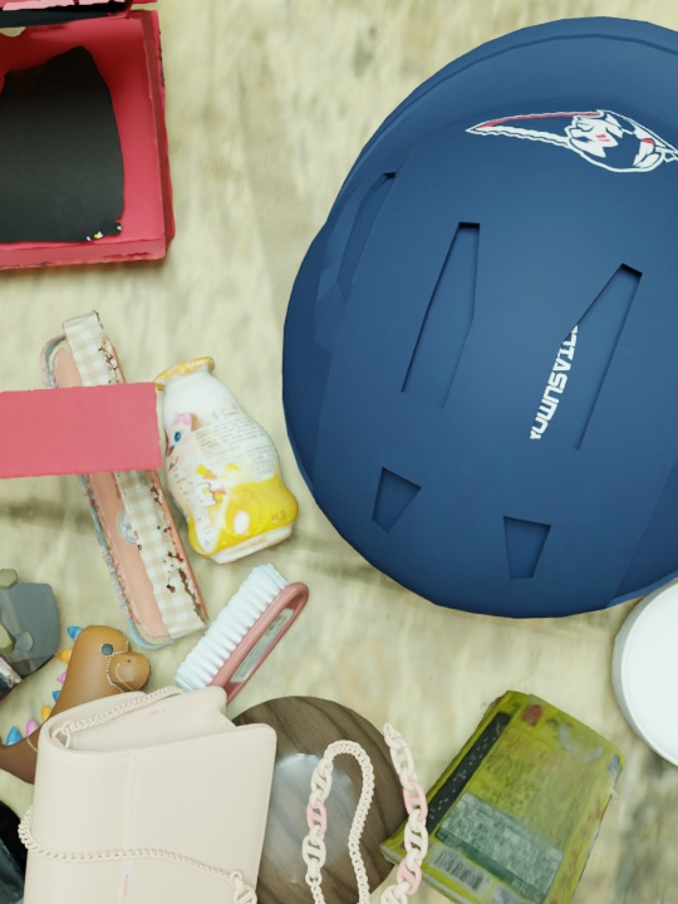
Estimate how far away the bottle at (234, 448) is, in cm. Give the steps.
Edges: (179, 364), (256, 552)
Real span ≈ 11.0 cm
Apparent span = √((256 - 179)² + (552 - 364)²) = 203 px
Focal length ≈ 1150 px
Depth = focal length × real span / apparent span = 1150 × 11.0 / 203 = 62.3 cm
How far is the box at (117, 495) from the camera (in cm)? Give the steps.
Edges: (66, 321), (175, 641)
Real span ≈ 18.4 cm
Apparent span = √((175 - 66)² + (641 - 321)²) = 338 px
Depth = focal length × real span / apparent span = 1150 × 18.4 / 338 = 62.6 cm
